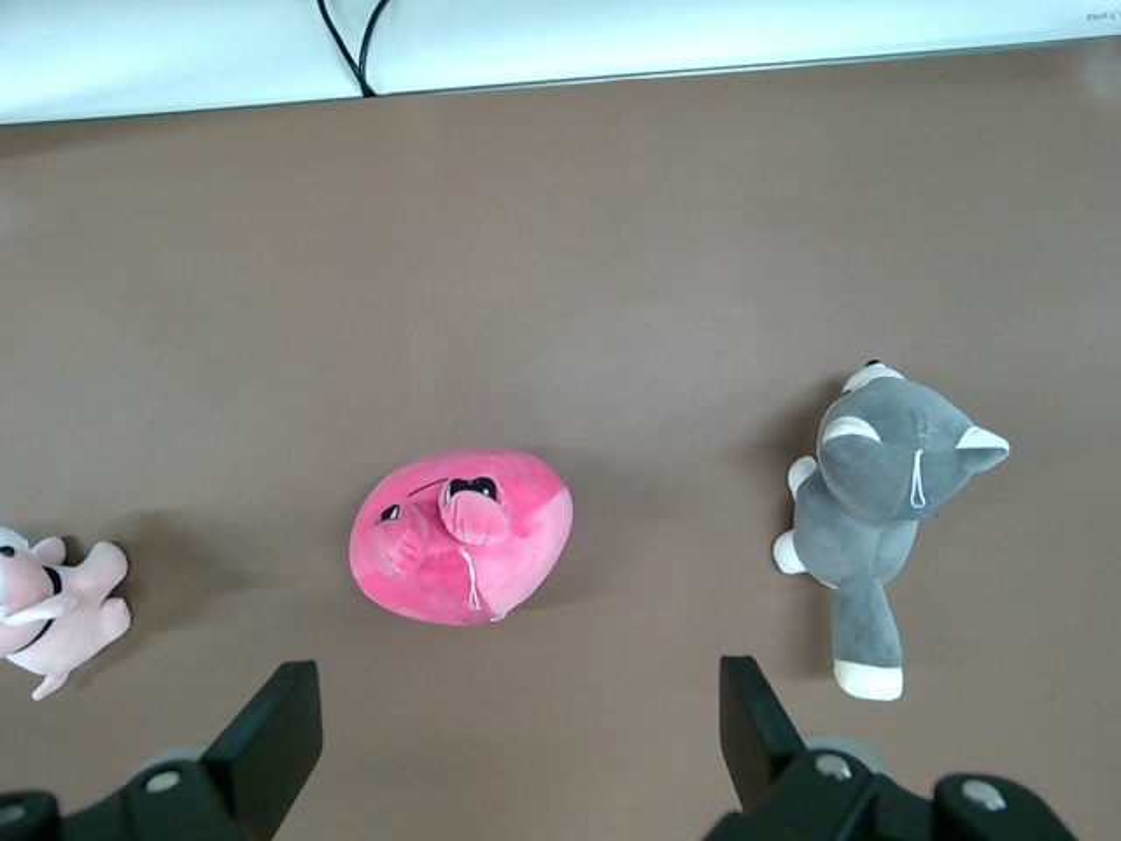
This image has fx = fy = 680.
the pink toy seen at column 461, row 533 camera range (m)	0.476
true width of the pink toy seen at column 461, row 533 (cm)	17.4
